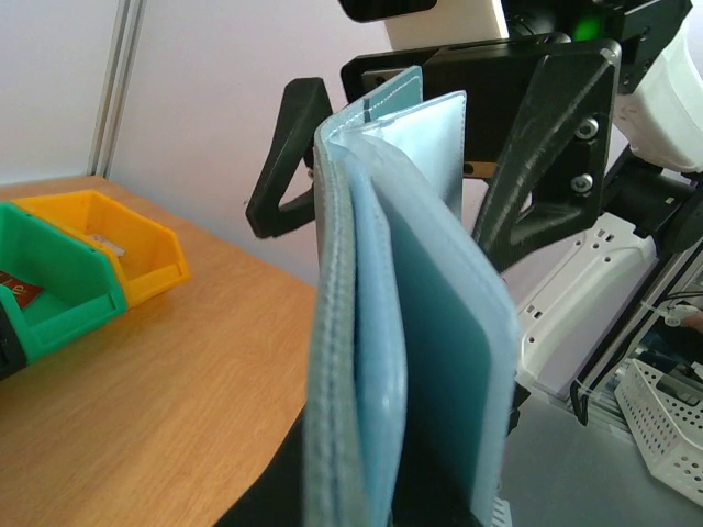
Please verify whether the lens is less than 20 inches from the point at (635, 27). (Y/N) Y.
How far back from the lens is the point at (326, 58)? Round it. 28 inches.
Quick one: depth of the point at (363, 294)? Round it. 3 inches.
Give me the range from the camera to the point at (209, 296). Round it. 25 inches.
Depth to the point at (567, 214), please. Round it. 6 inches.
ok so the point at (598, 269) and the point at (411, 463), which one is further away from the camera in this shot The point at (598, 269).
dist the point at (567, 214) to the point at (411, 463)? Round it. 5 inches.
